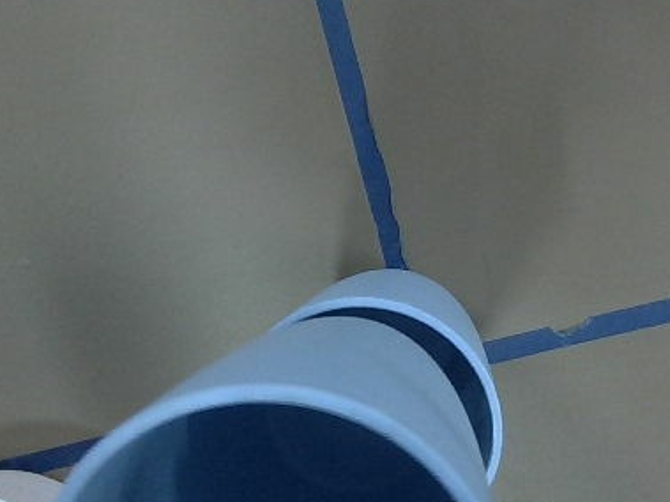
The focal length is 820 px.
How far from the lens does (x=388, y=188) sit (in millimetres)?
328

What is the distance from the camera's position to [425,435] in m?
0.138

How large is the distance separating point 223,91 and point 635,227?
0.172 metres

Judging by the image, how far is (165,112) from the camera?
33.8 cm

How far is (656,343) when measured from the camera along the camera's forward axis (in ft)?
1.047

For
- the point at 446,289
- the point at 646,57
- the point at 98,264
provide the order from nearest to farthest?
the point at 646,57, the point at 446,289, the point at 98,264

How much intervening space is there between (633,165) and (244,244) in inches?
6.25

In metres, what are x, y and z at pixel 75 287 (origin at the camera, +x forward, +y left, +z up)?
(0.357, 0.108, -0.015)

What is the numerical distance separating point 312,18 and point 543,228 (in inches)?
4.81

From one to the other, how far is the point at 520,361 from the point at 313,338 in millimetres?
171

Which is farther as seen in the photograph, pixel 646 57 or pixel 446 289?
pixel 446 289

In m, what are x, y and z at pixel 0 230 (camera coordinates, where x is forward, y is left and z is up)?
(0.359, 0.138, 0.008)

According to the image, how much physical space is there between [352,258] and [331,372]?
18.6 cm

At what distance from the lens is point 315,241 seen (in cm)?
33.6

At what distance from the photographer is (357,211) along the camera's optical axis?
13.03 inches

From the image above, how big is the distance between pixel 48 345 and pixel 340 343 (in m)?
0.223

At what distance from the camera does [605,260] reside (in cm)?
31.8

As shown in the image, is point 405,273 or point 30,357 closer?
point 405,273

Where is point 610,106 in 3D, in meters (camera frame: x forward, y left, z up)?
(0.308, -0.106, 0.056)

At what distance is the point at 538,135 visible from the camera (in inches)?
12.37

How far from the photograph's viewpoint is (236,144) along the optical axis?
1.100ft

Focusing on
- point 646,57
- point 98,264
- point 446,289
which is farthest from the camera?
point 98,264
